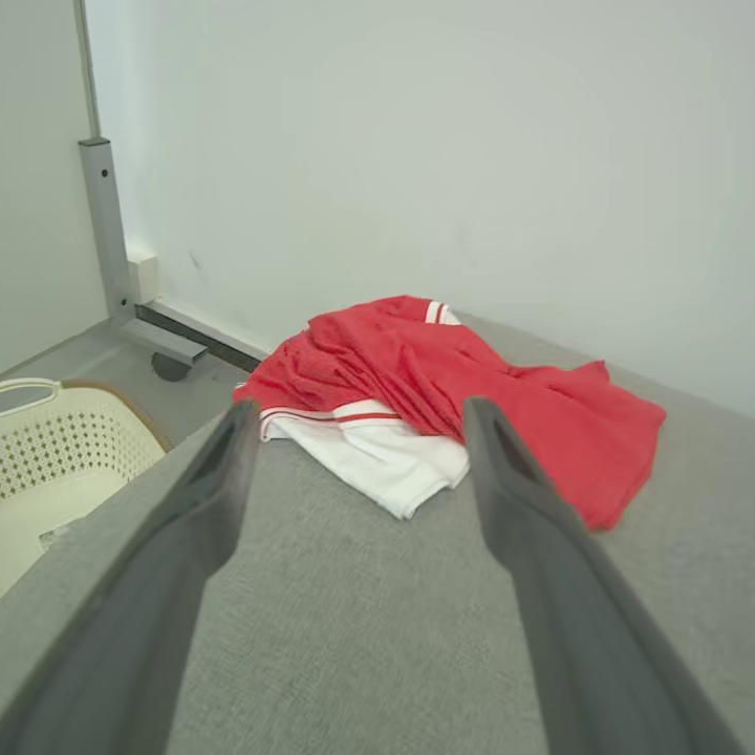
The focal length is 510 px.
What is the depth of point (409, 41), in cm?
58.3
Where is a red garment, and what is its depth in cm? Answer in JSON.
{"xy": [389, 352], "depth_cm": 35.0}
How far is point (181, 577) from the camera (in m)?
0.070
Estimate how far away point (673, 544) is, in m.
0.294
